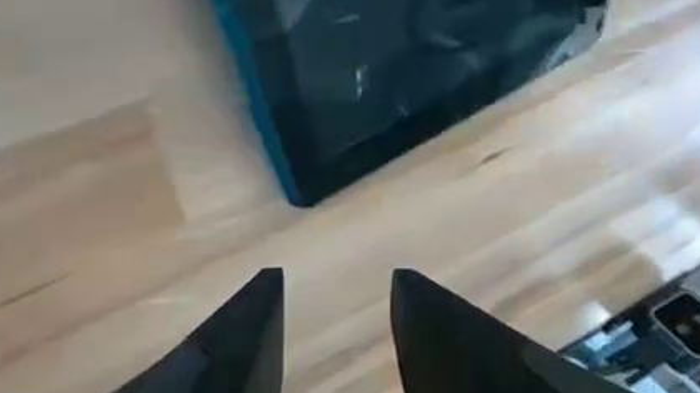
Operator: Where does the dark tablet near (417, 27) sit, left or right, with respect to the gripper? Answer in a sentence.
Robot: Horizontally, the dark tablet near (417, 27) is offset from the gripper to the right.
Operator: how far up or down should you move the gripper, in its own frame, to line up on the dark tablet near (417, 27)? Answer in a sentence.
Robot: From the hand camera's perspective, the dark tablet near (417, 27) is offset from the gripper centerline by 4.9 centimetres up.
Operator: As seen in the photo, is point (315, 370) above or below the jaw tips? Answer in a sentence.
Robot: In the photo, point (315, 370) is below the jaw tips.
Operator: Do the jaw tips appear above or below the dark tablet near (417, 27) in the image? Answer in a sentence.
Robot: The jaw tips appear below the dark tablet near (417, 27) in the image.
